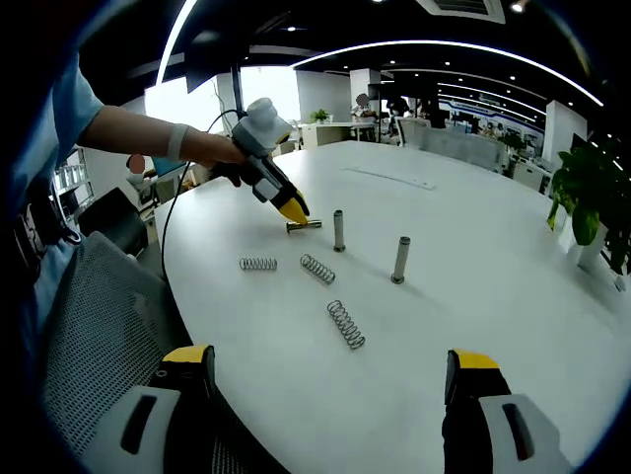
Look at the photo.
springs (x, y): (x=347, y=323)
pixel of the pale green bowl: not found
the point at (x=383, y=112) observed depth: 305.2 centimetres
